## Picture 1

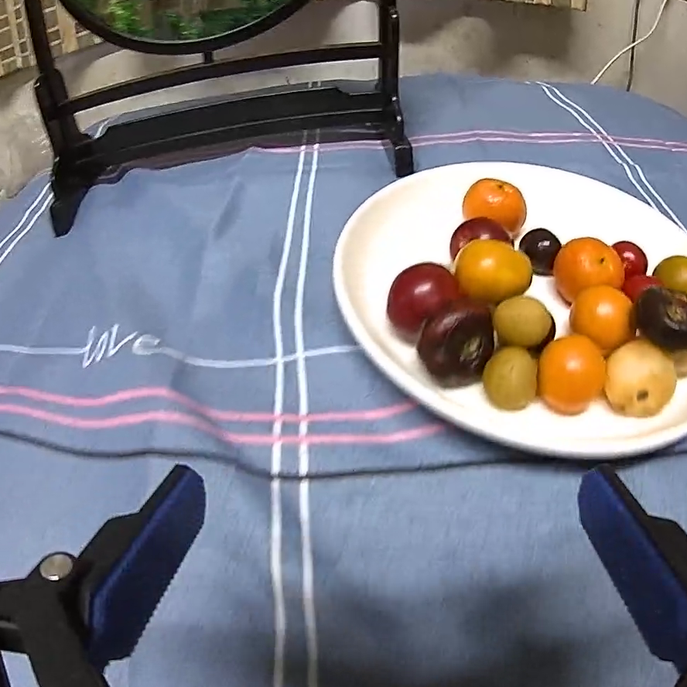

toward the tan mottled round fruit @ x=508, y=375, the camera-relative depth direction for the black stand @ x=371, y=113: closer
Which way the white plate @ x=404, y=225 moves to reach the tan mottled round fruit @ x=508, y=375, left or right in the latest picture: right.
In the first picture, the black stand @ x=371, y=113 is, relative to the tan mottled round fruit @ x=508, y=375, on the left.
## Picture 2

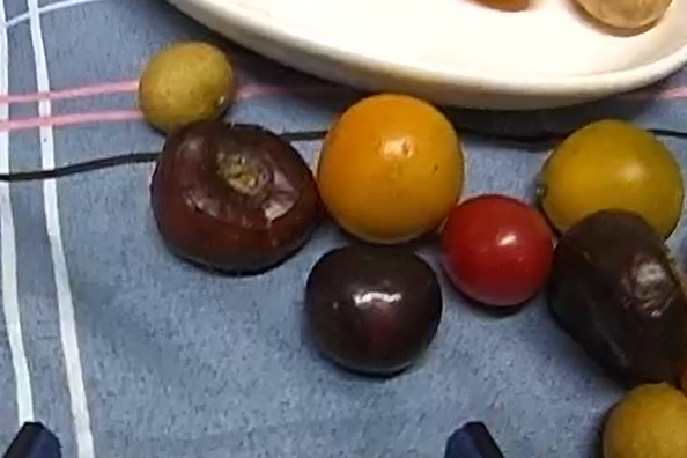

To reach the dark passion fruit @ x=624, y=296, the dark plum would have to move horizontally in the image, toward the right.
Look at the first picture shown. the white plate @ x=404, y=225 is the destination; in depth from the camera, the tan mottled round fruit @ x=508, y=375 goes farther
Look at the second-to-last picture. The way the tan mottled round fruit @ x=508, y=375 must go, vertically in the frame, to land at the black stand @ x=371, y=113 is up.
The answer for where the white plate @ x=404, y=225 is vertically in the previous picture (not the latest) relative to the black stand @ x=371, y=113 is down.
